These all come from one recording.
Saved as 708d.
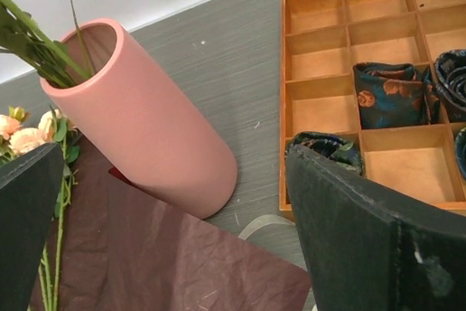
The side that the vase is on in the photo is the left.
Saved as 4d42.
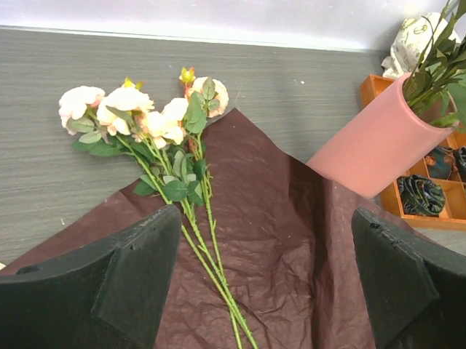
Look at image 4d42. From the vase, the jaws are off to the left as seen in the photo.
